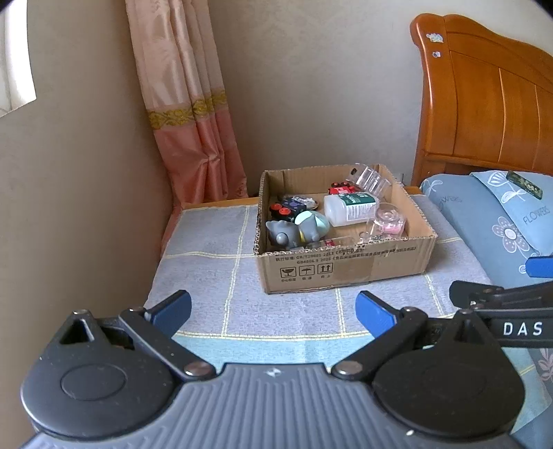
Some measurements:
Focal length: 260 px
Operator: Find the distance between the spot at pixel <78, 278> and the spot at pixel <277, 315>.
A. 0.21 m
B. 0.86 m
C. 0.43 m
D. 0.10 m
Robot: C
Operator: Camera-to-spot at pixel <78, 278> range?
A. 0.42 m
B. 0.22 m
Robot: A
Operator: Need the camera-distance difference: the spot at pixel <456, 55> minus the spot at pixel <277, 315>.
A. 0.11 m
B. 0.24 m
C. 0.50 m
D. 1.04 m
Robot: B
Operator: What's the depth of the spot at pixel <188, 241> in this frame?
A. 2.04 m
B. 0.46 m
C. 0.97 m
D. 0.22 m
Robot: B
Operator: Nearer to camera: the spot at pixel <329, 62>, or the spot at pixel <129, 202>?
A. the spot at pixel <329, 62>
B. the spot at pixel <129, 202>
Robot: B
